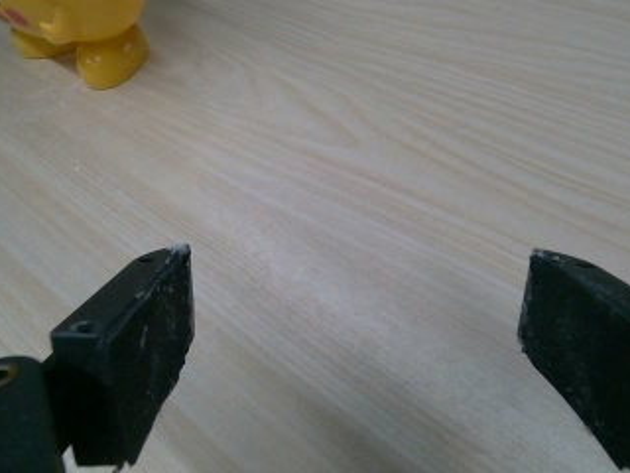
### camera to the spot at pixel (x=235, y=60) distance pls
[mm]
245 mm

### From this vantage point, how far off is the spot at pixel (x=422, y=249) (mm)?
168 mm

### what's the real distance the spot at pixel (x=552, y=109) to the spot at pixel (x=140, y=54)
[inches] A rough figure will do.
9 in

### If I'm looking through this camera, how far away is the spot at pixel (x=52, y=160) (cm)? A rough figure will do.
21 cm

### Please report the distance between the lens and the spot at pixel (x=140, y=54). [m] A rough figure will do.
0.24 m

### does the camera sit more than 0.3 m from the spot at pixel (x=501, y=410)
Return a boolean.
False

